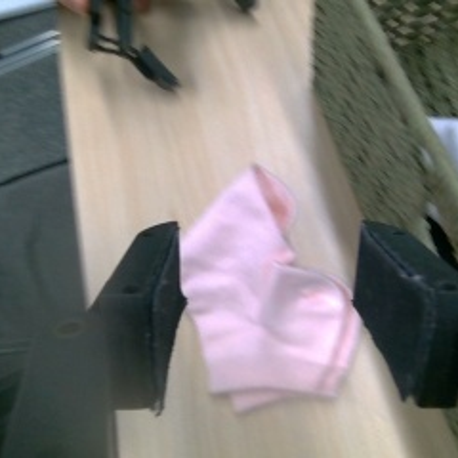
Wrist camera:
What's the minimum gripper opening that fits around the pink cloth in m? 0.087
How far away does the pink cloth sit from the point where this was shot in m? 0.259
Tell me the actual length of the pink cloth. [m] 0.144
